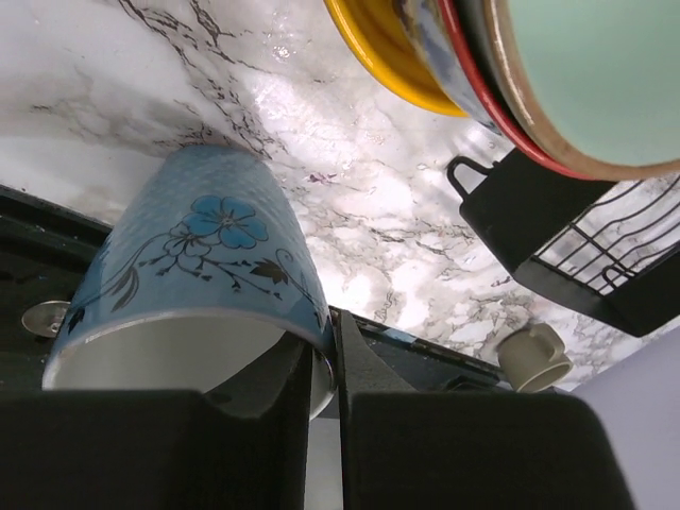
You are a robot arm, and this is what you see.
**Question:** Check whether the distance from the camera to the point at column 171, row 228 is below 200 millimeters.
**Answer:** Yes.

**Question:** What's the distance to the mug at column 203, row 267 from the camera position? Report lengths in millimetres.
**Answer:** It's roughly 104 millimeters from the lens.

**Question:** Next: the point at column 258, row 206 or the point at column 553, row 269, which is closer to the camera?
**Answer:** The point at column 258, row 206 is in front.

**Question:** Is the point at column 77, row 205 at less than 100 millimeters from the camera?
**Answer:** No.

**Question:** Looking at this photo, what's the depth of the point at column 461, row 82? Report lengths in millimetres.
**Answer:** I'd say 72 millimeters.

**Question:** How far does the camera sit from the point at column 222, row 293? Report lengths in millimetres.
**Answer:** Somewhere near 98 millimeters.

**Question:** Estimate the true distance between the point at column 222, row 293 and the point at column 258, row 206. Report lengths in millimetres.
**Answer:** Straight line: 50 millimeters.

